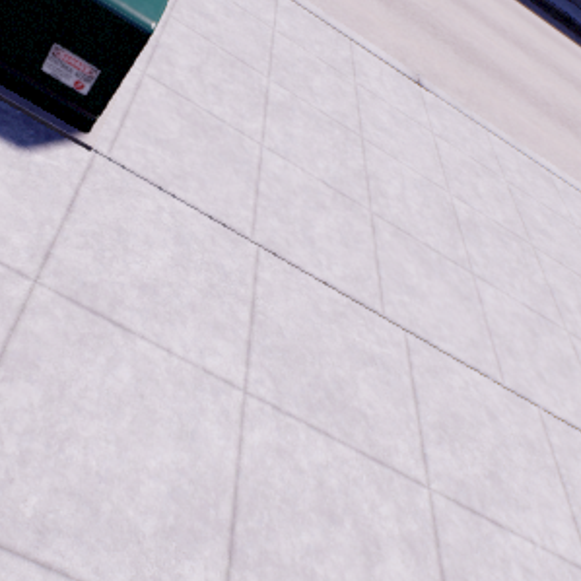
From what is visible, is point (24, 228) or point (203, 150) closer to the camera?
point (24, 228)

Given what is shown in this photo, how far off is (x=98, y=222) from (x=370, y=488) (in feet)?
7.50

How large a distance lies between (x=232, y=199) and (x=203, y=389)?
1691 millimetres

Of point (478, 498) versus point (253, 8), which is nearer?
point (478, 498)

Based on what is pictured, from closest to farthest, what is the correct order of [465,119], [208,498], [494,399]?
[208,498], [494,399], [465,119]

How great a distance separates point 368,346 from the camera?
495 cm

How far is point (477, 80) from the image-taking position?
12.2 meters

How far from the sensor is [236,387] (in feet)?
12.8

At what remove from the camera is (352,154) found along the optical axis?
259 inches

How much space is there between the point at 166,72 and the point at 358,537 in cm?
377

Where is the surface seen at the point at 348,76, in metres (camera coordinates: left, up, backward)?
(-0.73, 2.71, -7.77)

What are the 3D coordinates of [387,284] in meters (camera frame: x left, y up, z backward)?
(-0.76, 0.10, -5.57)

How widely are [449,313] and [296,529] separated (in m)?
2.84

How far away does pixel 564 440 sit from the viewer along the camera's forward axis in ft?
19.6

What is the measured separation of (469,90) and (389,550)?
9.39 meters

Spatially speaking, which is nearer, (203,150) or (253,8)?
(203,150)

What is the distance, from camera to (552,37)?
20.6m

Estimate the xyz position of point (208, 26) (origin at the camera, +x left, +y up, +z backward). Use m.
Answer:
(0.85, 2.83, -6.25)

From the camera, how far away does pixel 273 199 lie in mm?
5196

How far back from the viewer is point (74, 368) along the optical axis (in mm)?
3220

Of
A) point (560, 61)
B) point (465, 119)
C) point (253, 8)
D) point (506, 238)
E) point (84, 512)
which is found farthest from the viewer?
point (560, 61)

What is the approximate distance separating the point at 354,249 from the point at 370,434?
1667 mm

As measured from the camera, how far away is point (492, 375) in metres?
5.79
